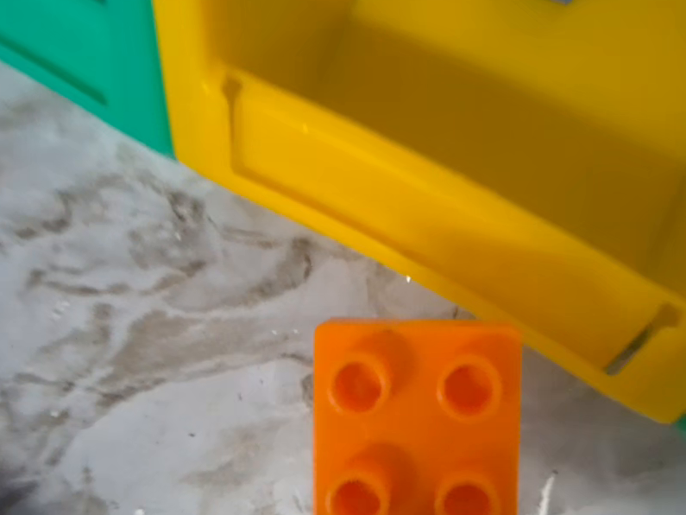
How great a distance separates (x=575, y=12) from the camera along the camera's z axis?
0.495ft

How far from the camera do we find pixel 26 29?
0.474 ft

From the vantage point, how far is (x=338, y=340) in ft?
0.286

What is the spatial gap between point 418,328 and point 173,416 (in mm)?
107

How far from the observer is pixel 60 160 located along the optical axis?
0.183m

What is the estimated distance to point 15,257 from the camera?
0.184 m

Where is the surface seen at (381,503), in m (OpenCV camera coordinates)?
(0.006, 0.033, 0.082)

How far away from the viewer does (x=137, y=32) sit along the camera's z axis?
11.8 centimetres

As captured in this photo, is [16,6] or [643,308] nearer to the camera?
[643,308]

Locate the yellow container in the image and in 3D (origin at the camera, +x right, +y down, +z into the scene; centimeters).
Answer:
(450, 220), at (2.2, -0.7, 11.1)

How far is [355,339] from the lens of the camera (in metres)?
0.087

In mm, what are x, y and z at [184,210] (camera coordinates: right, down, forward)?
(-44, -12, 173)

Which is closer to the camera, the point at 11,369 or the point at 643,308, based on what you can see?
the point at 643,308

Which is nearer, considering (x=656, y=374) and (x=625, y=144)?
(x=656, y=374)

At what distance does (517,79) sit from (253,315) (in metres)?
0.094

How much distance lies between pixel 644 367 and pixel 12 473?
17.3 cm

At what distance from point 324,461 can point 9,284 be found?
13.7 cm

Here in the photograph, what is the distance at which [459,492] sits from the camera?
0.083 m
